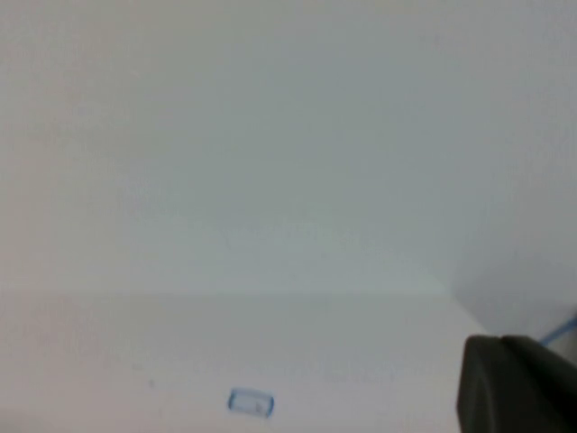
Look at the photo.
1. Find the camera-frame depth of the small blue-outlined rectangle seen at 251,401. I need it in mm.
492 millimetres
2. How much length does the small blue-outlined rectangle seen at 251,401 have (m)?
0.041 metres
